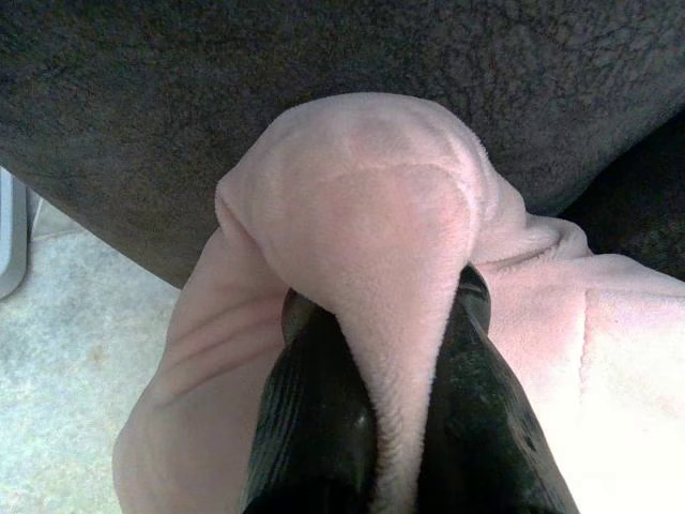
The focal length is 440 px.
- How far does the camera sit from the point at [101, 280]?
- Looks like 43.3 centimeters.
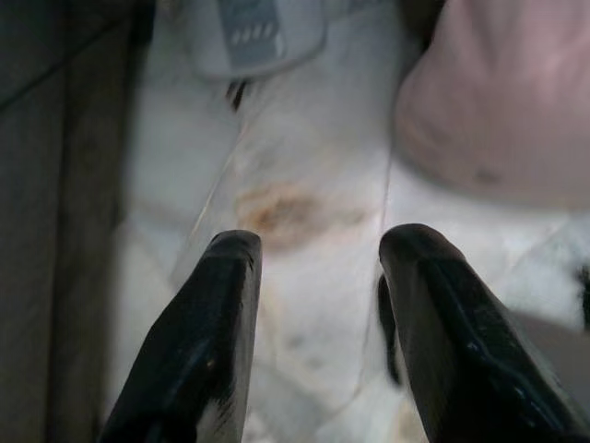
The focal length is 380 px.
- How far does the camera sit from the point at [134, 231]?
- Looks like 76.0 centimeters.
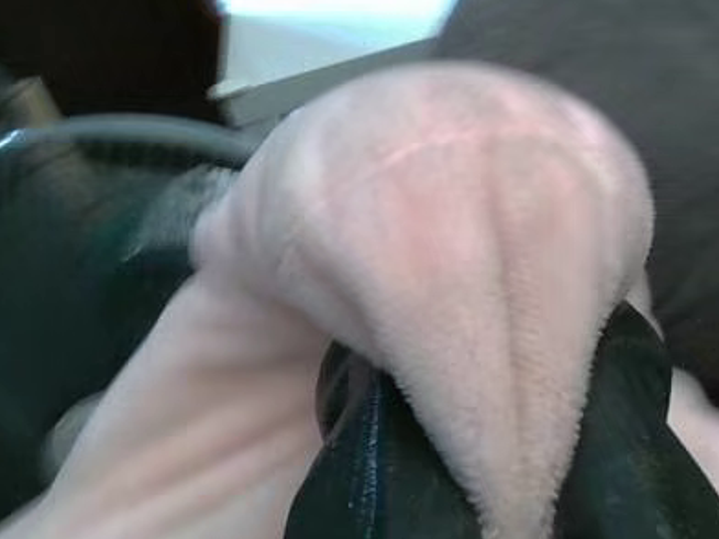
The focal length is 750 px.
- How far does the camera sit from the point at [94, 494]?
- Looks like 12.8 centimeters.
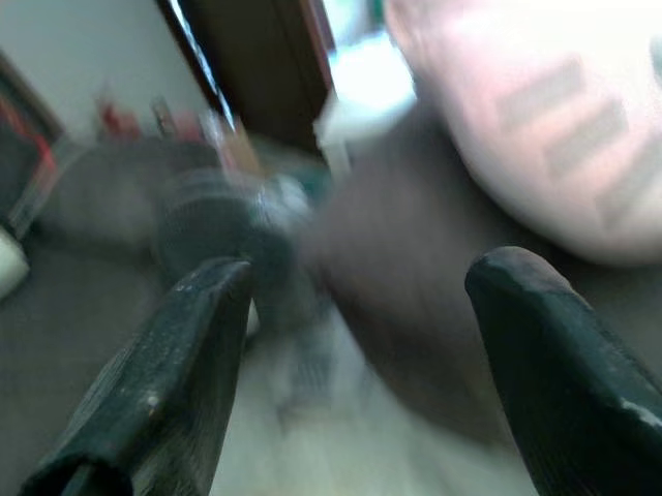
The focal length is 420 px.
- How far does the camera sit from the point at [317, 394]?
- Looks like 89.3 centimeters.
